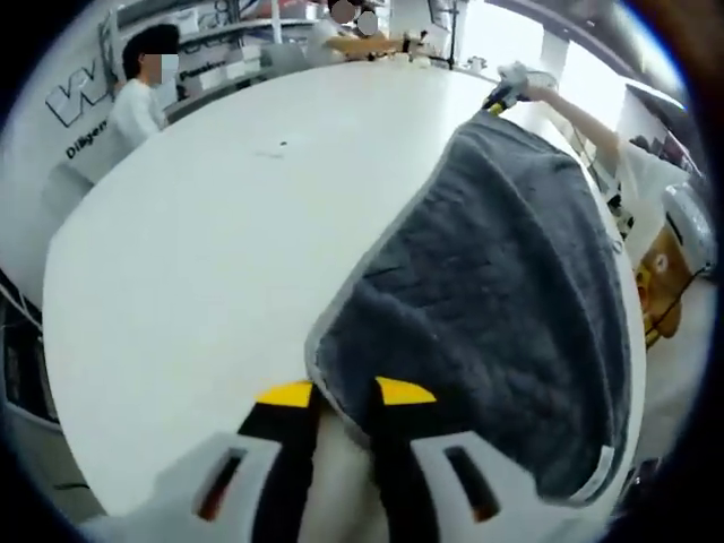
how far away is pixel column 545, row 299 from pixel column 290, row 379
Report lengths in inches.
7.4in
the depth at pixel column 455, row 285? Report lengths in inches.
6.0in
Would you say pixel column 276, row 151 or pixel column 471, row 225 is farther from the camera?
Pixel column 276, row 151
